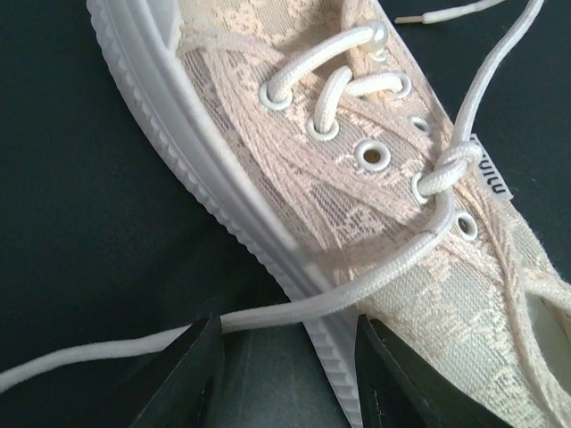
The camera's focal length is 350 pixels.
Prompt: Please tell me the depth of point x=193, y=328 as seen from the camera.
Response: 0.081 m

Prompt: Between point x=83, y=318 and point x=49, y=300, how far is it?
Response: 0.012 m

Prompt: Point x=548, y=109 nearer to the lens than point x=449, y=224? Return a boolean.
Response: false

Prompt: Let me know the depth of point x=201, y=374.
Response: 0.075 m

Prompt: Give me the range from the camera to point x=49, y=300.
Response: 0.108 m

Prompt: Quick one: depth of point x=401, y=87?
Response: 0.111 m

Prompt: Distance of point x=83, y=318 from the lens?
Response: 0.110 m

Prompt: Straight-line distance, point x=201, y=374 to point x=401, y=87?
Response: 0.100 m

